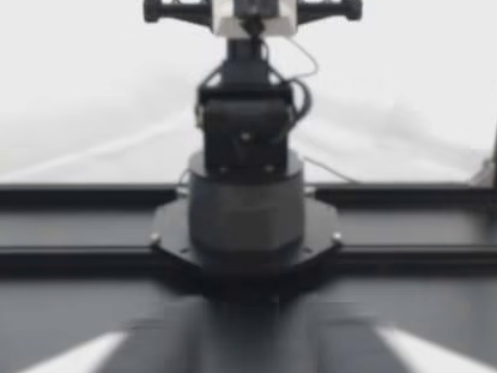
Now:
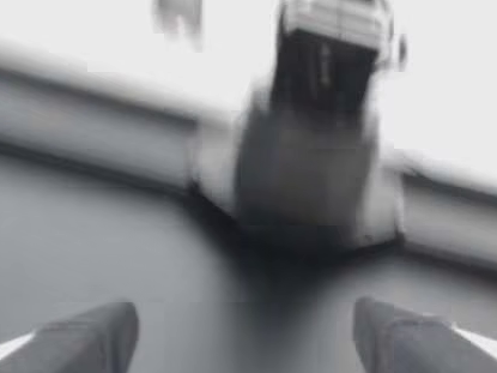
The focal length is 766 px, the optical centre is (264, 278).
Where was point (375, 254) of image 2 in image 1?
[322, 267]
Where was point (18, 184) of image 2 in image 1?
[11, 285]
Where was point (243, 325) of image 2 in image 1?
[225, 357]
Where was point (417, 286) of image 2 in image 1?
[362, 285]
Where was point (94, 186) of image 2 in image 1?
[74, 270]
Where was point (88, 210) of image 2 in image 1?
[75, 293]
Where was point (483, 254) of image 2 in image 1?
[413, 243]
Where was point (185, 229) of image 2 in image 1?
[159, 288]
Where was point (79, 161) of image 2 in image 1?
[56, 251]
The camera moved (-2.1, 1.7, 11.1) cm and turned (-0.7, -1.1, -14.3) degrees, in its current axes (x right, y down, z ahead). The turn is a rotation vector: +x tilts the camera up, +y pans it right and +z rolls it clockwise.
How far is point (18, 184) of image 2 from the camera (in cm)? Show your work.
Same point in image 1: (11, 285)
Lens distortion: small
With the camera's turn undone = (11, 285) rotated by (0.7, 1.1, 14.3) degrees = (34, 215)
Shift in y = 215 − 184 = 31 px
Pixels from centre = 215 − 278 = -63 px
Depth = (focal length × move down − pixels from centre × move ahead) / shift = (766 × 1.7 − (-63) × 11.1) / 31 = (1302.2 − (-699.3)) / 31 = 2001.5 / 31 = 64.6 cm
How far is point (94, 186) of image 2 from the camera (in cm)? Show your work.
Same point in image 1: (74, 270)
Lens distortion: small
With the camera's turn undone = (74, 270) rotated by (0.7, 1.1, 14.3) degrees = (98, 216)
Shift in y = 216 − 186 = 30 px
Pixels from centre = 216 − 278 = -62 px
Depth = (focal length × move down − pixels from centre × move ahead) / shift = (766 × 1.7 − (-62) × 11.1) / 30 = (1302.2 − (-688.2)) / 30 = 1990.4 / 30 = 66.3 cm
